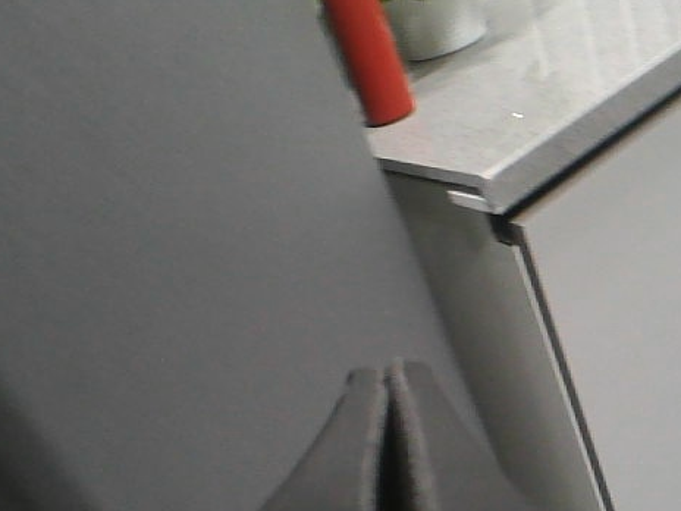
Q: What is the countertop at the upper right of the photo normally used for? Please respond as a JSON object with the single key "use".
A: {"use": "providing a flat surface for placing items and preparing things"}
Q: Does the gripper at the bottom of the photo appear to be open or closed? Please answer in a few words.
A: It appears closed.
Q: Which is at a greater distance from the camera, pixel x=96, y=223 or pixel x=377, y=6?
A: pixel x=377, y=6
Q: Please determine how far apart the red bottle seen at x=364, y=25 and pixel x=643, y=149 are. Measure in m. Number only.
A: 0.352
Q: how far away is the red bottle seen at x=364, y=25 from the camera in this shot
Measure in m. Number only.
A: 0.846
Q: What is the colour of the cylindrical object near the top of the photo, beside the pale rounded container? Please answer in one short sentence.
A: The cylindrical object is red.
